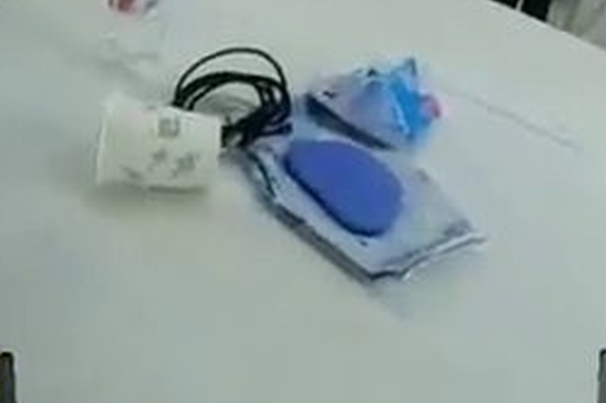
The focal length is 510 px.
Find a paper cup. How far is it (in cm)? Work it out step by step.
Pixel: (156, 146)
Endpoints: (101, 138), (219, 147)
Size in pixels = sqrt((219 - 101)^2 + (147 - 138)^2) = 118 px
Physical size: about 8.2 cm
Depth = focal length * physical size / size in pixels = 510 * 8.2 / 118 = 35.4 cm
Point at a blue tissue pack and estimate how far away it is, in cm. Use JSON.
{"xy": [359, 202], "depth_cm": 38.0}
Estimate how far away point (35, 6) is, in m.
0.608
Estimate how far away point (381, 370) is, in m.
0.272
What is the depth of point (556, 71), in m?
0.782
